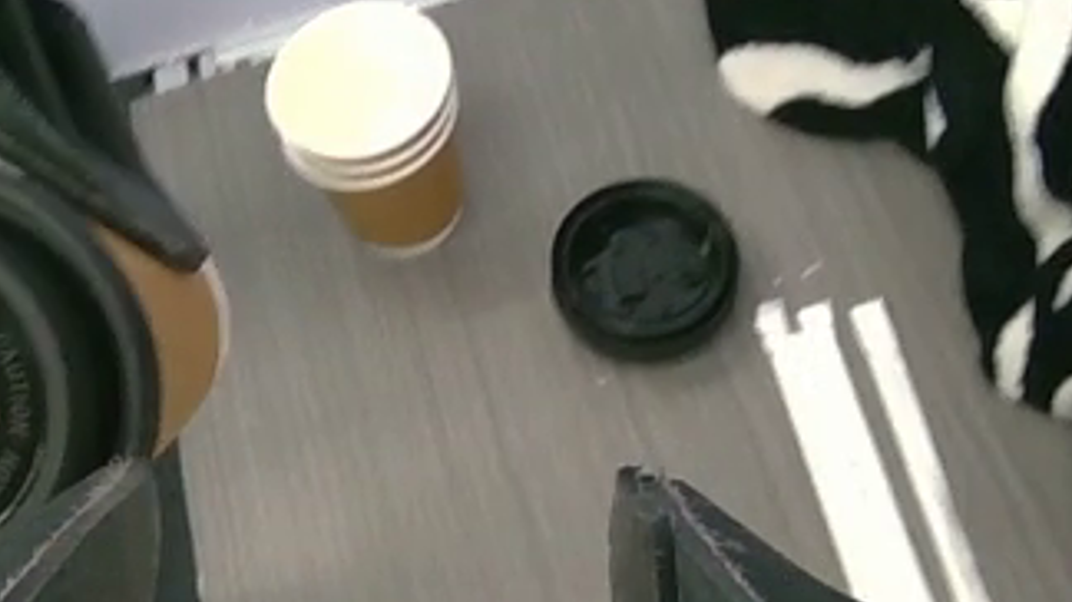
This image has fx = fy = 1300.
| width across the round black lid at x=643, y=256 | 9 cm |
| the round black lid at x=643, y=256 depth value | 64 cm |
